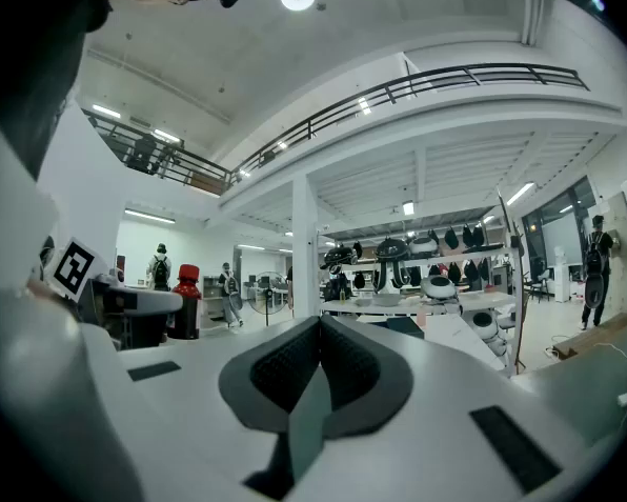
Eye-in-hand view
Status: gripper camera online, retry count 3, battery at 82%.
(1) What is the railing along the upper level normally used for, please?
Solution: Keeping people from falling
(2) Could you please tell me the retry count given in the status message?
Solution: 3 retries
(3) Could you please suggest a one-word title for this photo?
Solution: Workshop
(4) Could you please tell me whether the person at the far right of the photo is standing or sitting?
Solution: Standing up
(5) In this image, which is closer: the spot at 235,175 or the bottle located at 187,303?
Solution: The bottle located at 187,303 is closer to the camera.
